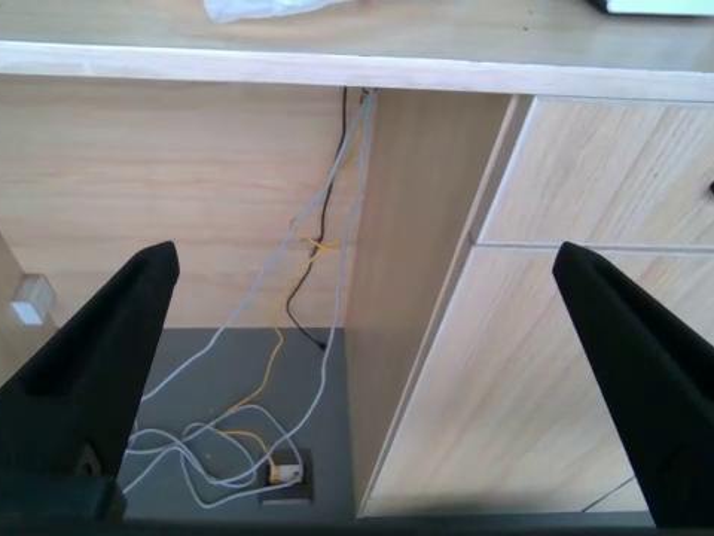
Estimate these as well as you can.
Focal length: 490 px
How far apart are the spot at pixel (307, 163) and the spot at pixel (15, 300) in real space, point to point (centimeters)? 70.3 cm
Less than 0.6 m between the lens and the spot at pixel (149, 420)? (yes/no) No
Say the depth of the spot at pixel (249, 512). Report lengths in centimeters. 97.5 cm
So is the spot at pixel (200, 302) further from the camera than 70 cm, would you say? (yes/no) Yes
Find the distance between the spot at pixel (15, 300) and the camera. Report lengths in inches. 39.6 in
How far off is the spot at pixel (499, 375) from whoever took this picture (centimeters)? 55.7 cm
